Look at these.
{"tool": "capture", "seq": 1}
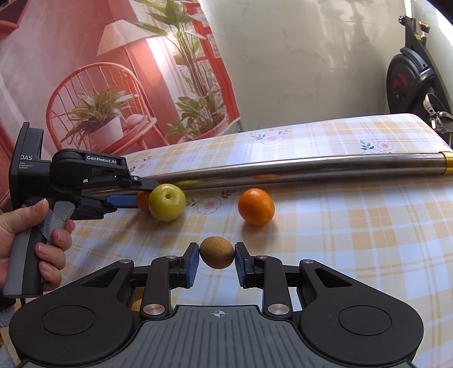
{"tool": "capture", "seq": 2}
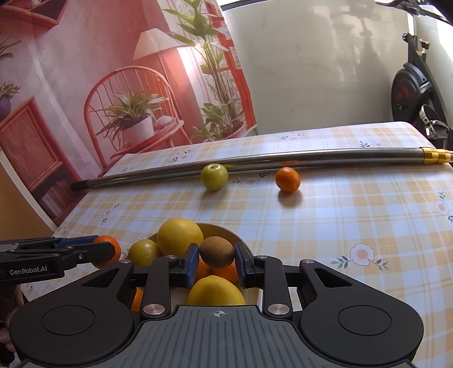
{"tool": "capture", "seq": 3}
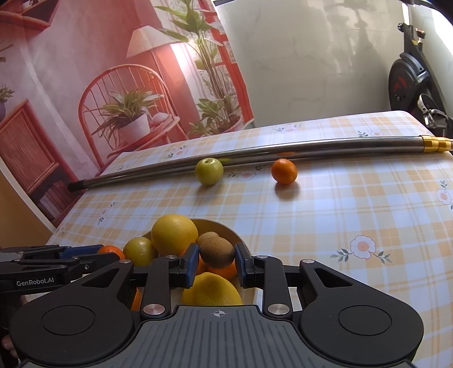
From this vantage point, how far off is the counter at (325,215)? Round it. Around 9 in.
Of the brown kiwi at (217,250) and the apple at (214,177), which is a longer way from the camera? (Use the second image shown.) The apple.
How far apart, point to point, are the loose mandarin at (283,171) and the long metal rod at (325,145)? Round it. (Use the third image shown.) Around 4 in.
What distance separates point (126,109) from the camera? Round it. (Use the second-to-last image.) Around 29 in.
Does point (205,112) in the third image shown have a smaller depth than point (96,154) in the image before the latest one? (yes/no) No.
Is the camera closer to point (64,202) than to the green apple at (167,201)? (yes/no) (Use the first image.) Yes.
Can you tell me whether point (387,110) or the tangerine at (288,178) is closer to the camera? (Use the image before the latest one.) The tangerine at (288,178).
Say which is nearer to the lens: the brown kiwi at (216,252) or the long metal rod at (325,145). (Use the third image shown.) The brown kiwi.
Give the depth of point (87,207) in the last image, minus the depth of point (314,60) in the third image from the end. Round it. -18 in.
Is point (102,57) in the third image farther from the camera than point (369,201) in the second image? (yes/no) Yes.
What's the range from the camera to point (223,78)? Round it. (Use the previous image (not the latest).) Around 40 in.
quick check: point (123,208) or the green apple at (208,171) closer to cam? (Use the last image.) The green apple at (208,171).
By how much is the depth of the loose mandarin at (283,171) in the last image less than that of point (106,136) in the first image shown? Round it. 17 in.
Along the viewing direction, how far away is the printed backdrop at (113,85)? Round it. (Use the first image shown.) Around 26 in.
